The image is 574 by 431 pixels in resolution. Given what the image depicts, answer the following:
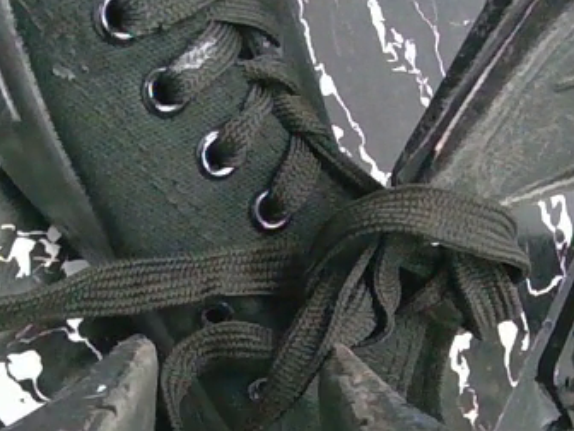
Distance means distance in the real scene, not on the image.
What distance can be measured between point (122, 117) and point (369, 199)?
0.162ft

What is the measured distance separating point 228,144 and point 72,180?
0.03 m

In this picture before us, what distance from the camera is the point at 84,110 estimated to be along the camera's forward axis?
13.7cm

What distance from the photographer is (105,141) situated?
0.14m

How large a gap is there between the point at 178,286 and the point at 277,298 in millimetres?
22

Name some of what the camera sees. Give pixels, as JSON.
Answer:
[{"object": "thin black laces", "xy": [339, 271]}]

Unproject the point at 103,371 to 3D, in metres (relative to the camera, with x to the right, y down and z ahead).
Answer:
(-0.030, 0.026, 0.120)

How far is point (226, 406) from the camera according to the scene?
163 mm

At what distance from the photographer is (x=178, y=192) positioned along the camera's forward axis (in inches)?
5.73

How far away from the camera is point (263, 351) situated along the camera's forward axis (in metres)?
0.16

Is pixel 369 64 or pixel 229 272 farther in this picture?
pixel 369 64

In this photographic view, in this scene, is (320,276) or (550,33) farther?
(320,276)

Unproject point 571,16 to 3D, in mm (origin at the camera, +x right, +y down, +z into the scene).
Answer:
(47, -33, 128)

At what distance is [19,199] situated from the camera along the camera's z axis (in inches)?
6.47

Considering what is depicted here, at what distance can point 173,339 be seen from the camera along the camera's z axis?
6.19 inches

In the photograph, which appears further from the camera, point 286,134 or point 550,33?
point 286,134

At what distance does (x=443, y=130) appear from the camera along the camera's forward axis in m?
0.14

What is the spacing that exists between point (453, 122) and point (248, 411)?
7.4cm
